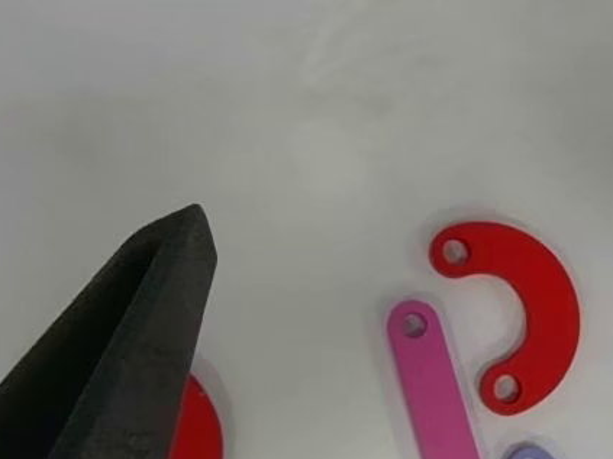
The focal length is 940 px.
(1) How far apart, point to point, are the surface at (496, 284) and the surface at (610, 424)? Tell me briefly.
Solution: The distance of the surface at (496, 284) from the surface at (610, 424) is about 6.4 centimeters.
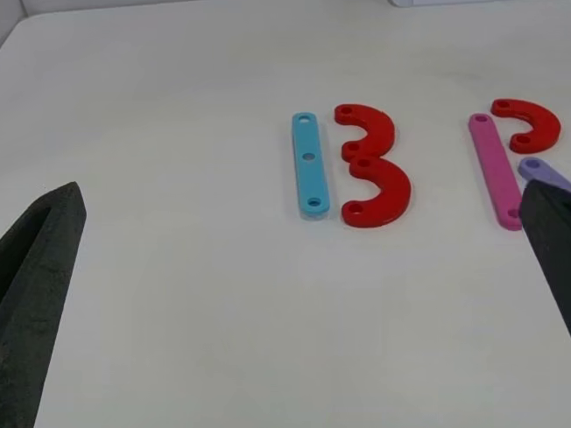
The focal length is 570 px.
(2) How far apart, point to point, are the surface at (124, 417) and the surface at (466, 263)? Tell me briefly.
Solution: The distance of the surface at (124, 417) from the surface at (466, 263) is about 21.3 centimeters.
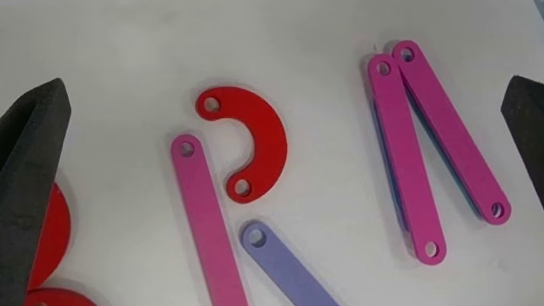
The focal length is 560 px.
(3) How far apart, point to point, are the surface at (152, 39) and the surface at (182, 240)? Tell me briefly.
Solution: The distance of the surface at (152, 39) from the surface at (182, 240) is about 11.6 centimeters.
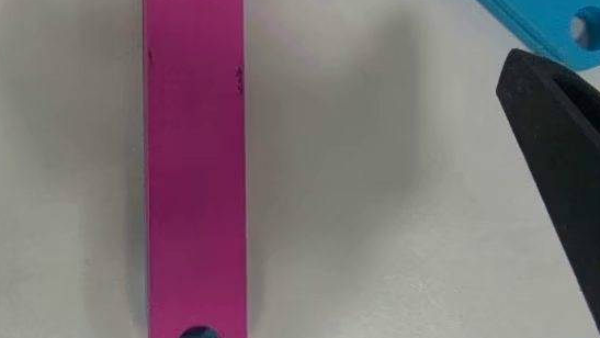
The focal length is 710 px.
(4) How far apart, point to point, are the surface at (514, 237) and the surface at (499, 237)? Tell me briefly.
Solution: The distance of the surface at (514, 237) from the surface at (499, 237) is about 0.4 centimeters.
